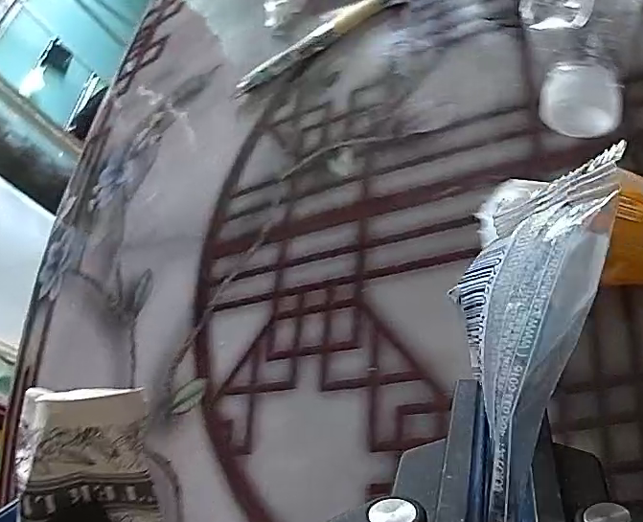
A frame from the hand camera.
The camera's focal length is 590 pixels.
Looking at the pen at pixel column 326, row 36 and pixel column 182, row 469, the camera sits closer to pixel column 182, row 469.
Pixel column 340, row 147 sits 32.7 centimetres from the camera.
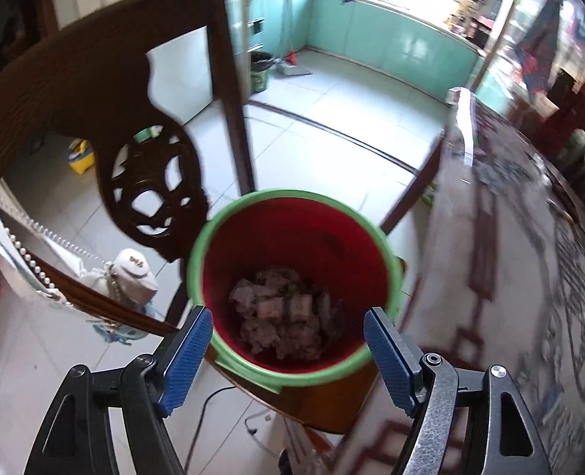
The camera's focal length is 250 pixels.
Pixel column 218, row 156 sits 126.5 centimetres from the camera.
